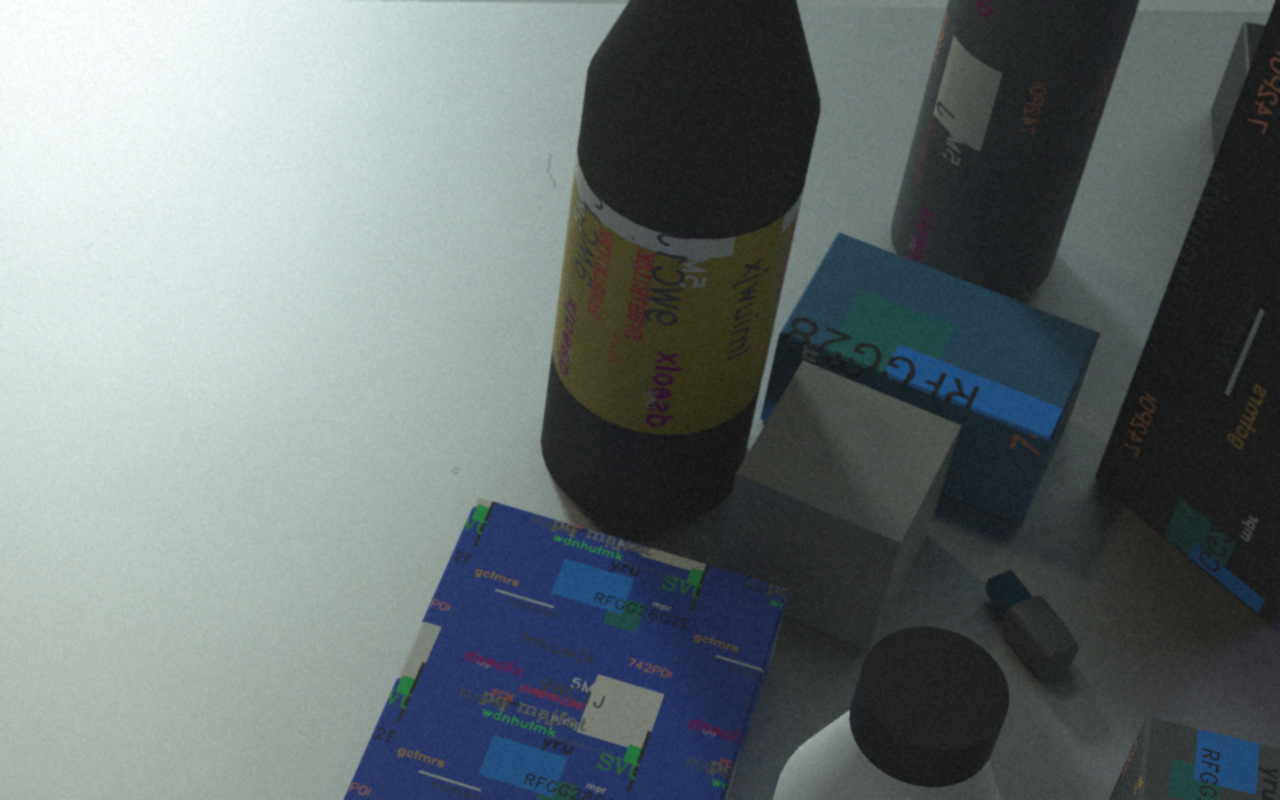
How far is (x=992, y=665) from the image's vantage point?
0.51 meters

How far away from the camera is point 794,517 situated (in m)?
0.68

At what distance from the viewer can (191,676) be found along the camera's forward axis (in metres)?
0.67

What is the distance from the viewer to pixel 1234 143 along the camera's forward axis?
2.144ft

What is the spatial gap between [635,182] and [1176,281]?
0.16 meters

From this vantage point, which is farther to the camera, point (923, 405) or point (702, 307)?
point (923, 405)

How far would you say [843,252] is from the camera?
0.75 m

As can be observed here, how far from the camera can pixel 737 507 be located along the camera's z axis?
0.69m

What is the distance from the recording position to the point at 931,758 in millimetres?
497

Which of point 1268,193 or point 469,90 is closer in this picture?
point 1268,193

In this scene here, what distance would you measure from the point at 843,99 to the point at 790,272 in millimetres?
88

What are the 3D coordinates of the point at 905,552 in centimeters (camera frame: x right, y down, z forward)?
(7.2, 4.2, 69.3)

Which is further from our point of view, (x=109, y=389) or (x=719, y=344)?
(x=109, y=389)

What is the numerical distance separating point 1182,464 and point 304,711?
0.843 feet

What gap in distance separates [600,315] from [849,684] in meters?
0.12

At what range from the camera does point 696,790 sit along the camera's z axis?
627mm

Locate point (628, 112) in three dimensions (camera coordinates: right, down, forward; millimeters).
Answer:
(-3, -71, 624)
